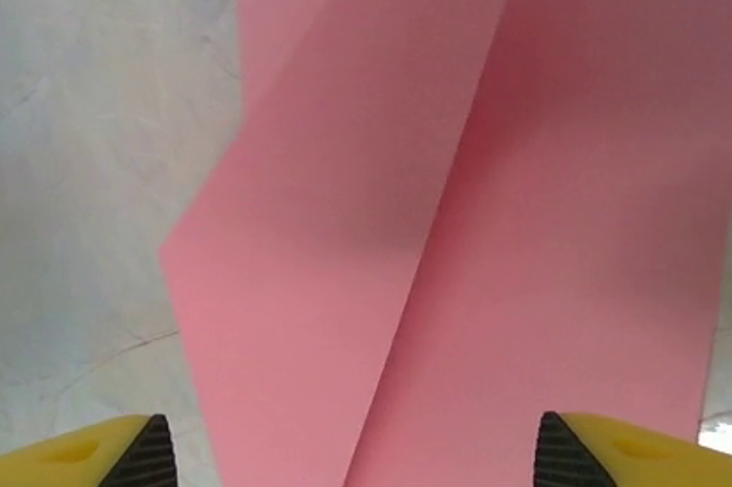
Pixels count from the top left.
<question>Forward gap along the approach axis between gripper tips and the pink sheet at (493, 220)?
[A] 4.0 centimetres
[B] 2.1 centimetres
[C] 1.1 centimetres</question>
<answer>[A]</answer>
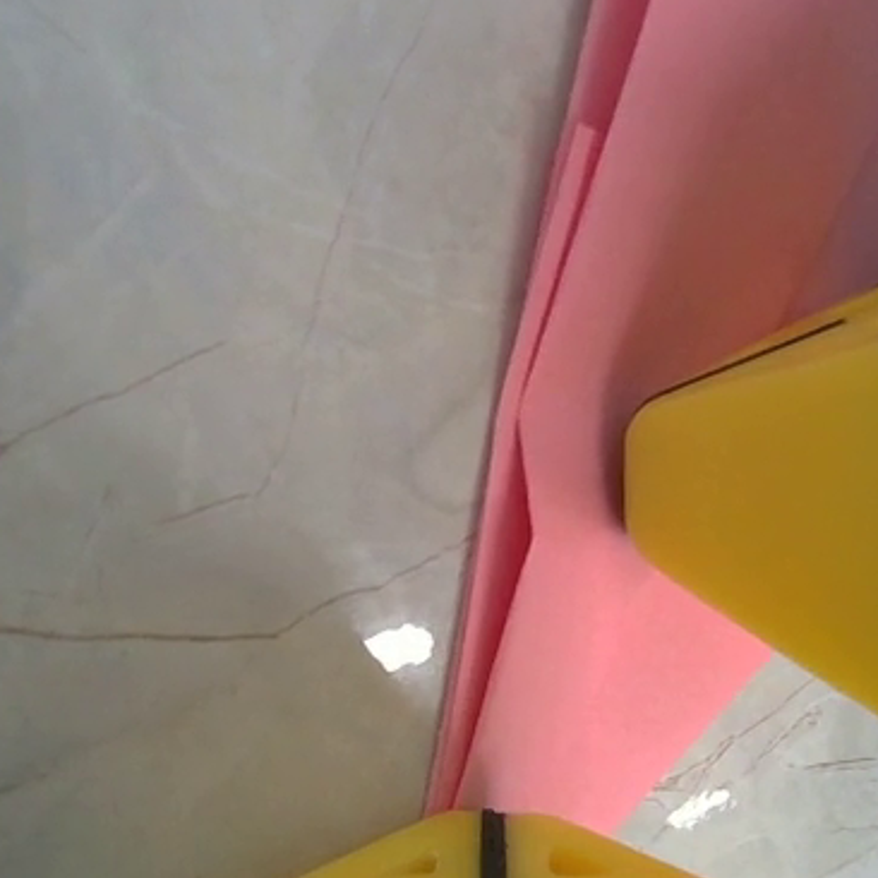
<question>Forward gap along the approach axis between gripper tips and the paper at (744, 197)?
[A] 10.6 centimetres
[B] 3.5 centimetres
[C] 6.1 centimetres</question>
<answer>[B]</answer>
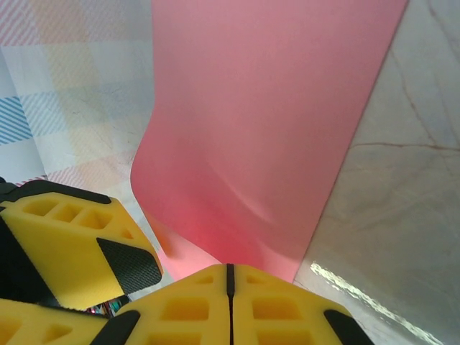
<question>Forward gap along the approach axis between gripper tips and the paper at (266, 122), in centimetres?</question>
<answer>2.0 centimetres</answer>
